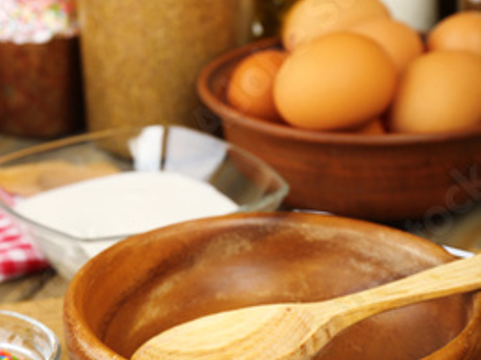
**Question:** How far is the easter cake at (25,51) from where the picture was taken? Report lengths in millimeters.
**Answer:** About 963 millimeters.

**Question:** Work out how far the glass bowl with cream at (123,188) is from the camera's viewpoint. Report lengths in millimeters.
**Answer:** That's 836 millimeters.

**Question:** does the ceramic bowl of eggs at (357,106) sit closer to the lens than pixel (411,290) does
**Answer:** No.

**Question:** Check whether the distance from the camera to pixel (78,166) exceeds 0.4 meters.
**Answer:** Yes.

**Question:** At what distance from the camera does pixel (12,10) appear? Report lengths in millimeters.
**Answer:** The depth is 958 millimeters.

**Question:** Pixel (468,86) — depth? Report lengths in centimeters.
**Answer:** Roughly 82.0 centimeters.

